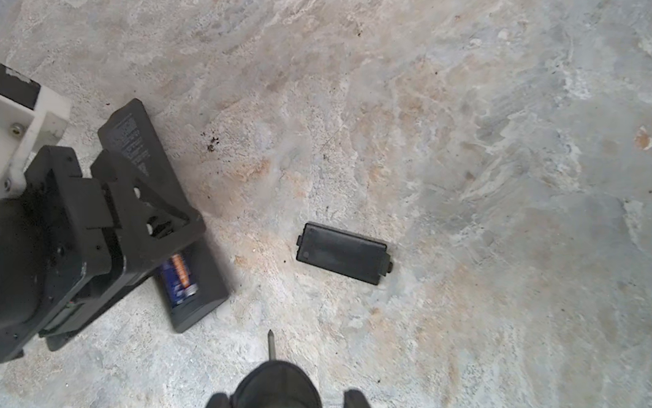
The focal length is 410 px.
**Need depth of the point at (481, 353) from the camera.**
The point at (481, 353) sits about 0.237 metres away.

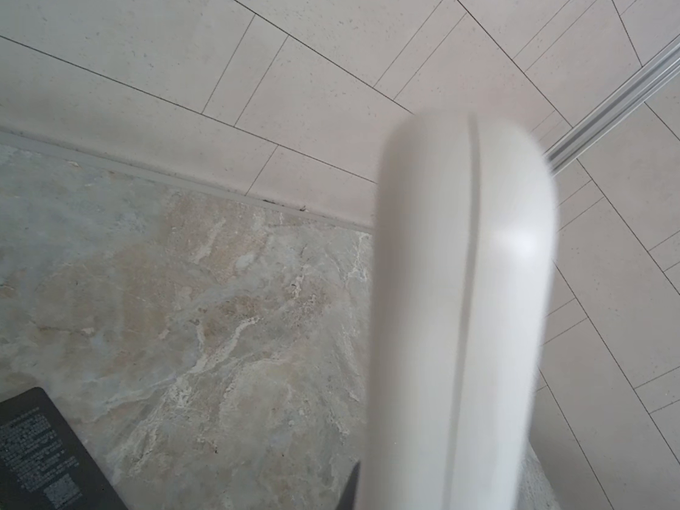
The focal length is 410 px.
**Need depth of the point at (578, 426) from the camera.**
The point at (578, 426) sits about 0.650 metres away.

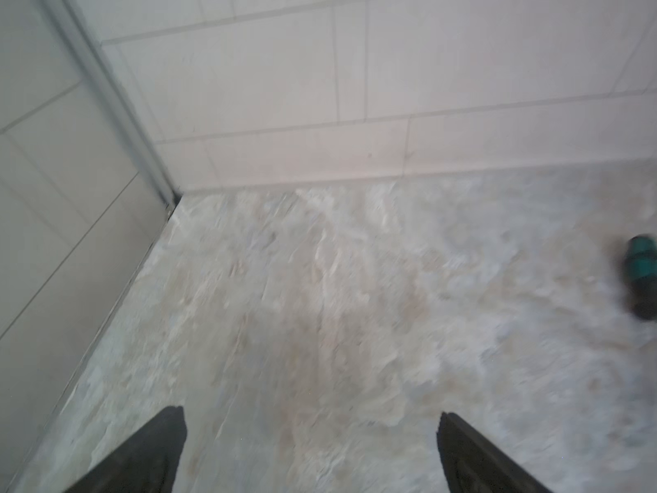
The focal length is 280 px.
**Need depth of the point at (311, 426) from the camera.**
The point at (311, 426) sits about 0.218 metres away.

